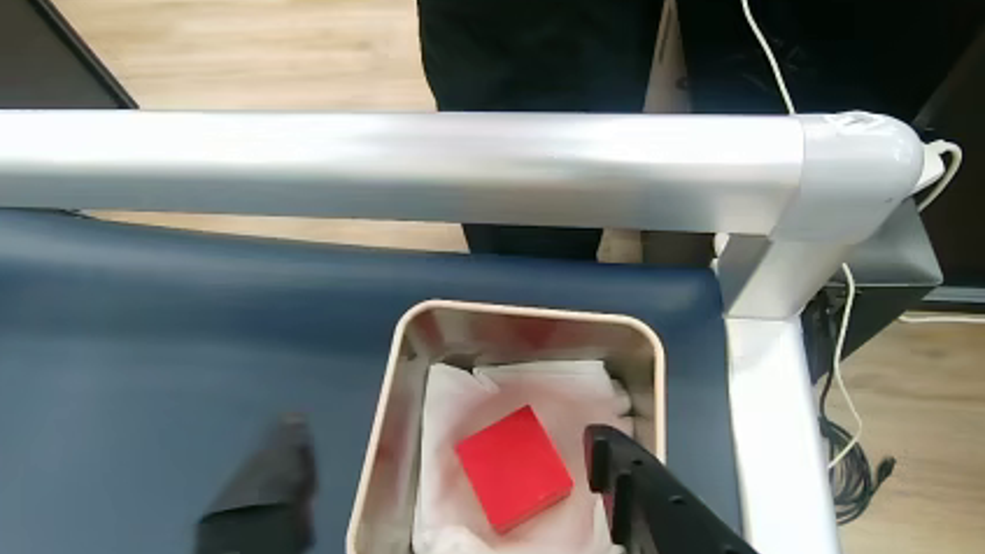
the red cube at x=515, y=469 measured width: 3 centimetres
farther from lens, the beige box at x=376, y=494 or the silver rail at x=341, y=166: The silver rail
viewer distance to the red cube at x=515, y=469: 17 centimetres
